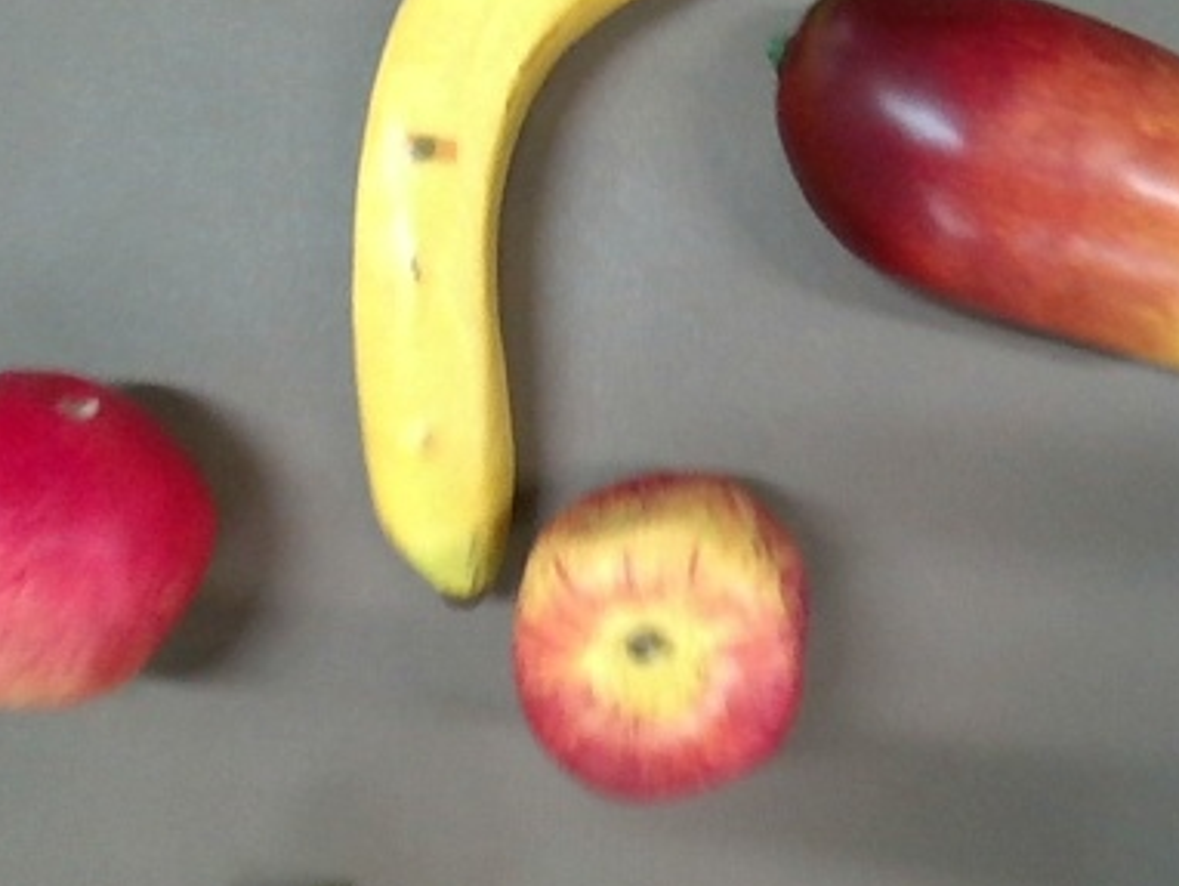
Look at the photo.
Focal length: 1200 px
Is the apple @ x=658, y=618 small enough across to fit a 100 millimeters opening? Yes
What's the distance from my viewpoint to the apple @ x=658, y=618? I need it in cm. 25.0
